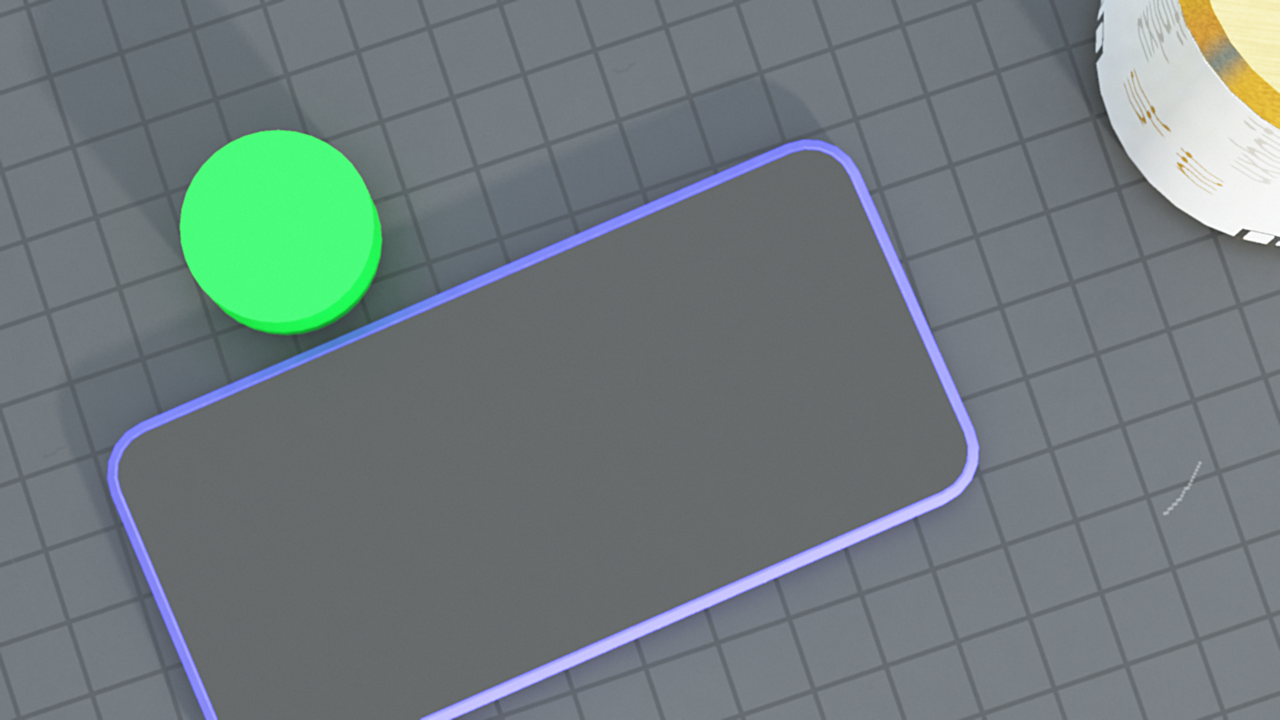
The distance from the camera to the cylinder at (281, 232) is 71.6 cm.
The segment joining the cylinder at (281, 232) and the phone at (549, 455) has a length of 6.4 cm.
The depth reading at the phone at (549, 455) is 72.4 cm.
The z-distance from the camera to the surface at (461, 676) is 72.0 cm.
